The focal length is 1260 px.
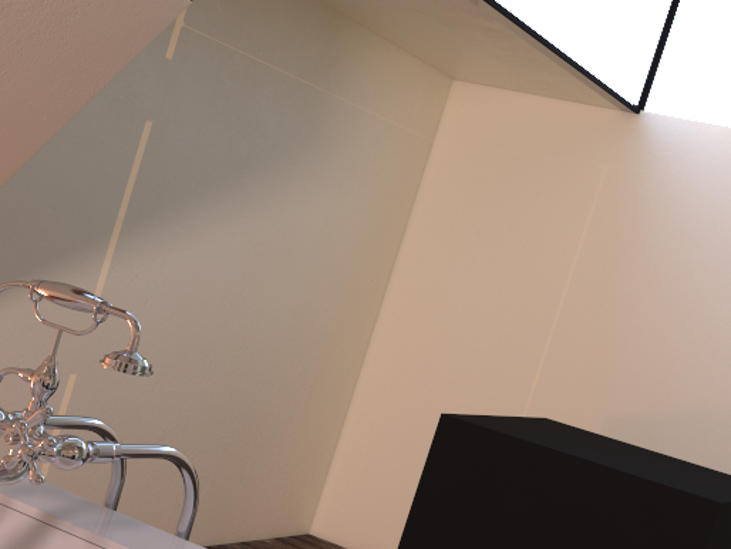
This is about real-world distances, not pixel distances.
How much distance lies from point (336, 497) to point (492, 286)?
1.08 meters

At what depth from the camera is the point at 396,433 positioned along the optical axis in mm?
4979

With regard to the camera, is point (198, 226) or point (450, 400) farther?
point (450, 400)

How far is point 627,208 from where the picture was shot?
4616mm

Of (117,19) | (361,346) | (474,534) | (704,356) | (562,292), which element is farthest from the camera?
(361,346)

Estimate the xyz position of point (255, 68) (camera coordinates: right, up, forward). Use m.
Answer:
(-0.34, 0.64, 4.07)

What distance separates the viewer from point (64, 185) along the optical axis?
11.6 feet

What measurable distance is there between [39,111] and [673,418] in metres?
2.62

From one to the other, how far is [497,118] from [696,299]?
109 centimetres

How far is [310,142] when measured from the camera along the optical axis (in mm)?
4403

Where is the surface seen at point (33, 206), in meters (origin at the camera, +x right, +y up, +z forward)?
(-0.87, 0.17, 3.46)

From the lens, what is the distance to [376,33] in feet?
14.9

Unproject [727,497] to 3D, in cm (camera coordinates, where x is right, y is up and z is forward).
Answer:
(99, -61, 336)

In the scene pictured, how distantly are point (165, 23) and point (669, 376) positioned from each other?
2.51 metres

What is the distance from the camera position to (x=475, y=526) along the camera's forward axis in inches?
140

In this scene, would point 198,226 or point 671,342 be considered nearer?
point 198,226

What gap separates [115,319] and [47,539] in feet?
6.30

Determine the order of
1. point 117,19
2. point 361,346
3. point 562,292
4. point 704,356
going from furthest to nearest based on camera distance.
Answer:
point 361,346 > point 562,292 > point 704,356 > point 117,19

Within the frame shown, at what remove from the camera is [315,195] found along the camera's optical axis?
14.8 feet

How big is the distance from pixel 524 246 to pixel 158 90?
1654 mm

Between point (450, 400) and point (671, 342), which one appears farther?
point (450, 400)

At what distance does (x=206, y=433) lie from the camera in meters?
4.36

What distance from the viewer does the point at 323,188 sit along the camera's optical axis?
4535mm
